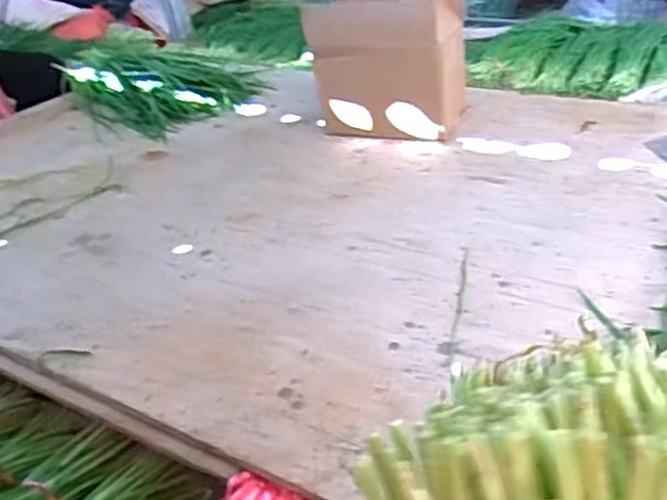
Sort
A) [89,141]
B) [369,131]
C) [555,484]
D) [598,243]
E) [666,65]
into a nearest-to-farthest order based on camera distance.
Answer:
1. [555,484]
2. [598,243]
3. [369,131]
4. [89,141]
5. [666,65]

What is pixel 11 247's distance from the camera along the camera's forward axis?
1.083m

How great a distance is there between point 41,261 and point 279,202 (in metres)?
0.331

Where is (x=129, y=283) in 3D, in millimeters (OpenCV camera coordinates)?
(-251, 41, 922)

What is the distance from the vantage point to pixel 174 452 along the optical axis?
0.687 metres

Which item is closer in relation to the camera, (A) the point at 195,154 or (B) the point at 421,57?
(B) the point at 421,57

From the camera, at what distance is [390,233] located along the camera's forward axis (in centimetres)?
93.0

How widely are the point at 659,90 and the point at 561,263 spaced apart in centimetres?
95.3

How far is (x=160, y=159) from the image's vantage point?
1.268 metres

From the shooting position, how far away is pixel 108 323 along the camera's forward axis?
2.789 ft

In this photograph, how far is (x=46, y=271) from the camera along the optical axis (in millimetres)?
1003

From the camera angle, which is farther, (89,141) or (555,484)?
(89,141)

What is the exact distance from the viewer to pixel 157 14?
2.699 m

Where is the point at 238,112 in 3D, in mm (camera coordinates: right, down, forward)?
(-180, -264, 1394)

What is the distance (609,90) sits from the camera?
161.5cm

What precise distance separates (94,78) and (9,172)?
35.1cm

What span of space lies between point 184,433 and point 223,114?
830 millimetres

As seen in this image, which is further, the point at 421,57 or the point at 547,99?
the point at 547,99

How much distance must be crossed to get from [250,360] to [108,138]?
785 millimetres

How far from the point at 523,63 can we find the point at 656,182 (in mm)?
1017

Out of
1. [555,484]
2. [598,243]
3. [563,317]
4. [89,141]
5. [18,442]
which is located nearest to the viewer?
[555,484]

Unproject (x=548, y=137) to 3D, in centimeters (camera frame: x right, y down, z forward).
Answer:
(33.5, -17.5, 108.2)

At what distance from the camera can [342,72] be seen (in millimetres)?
1150
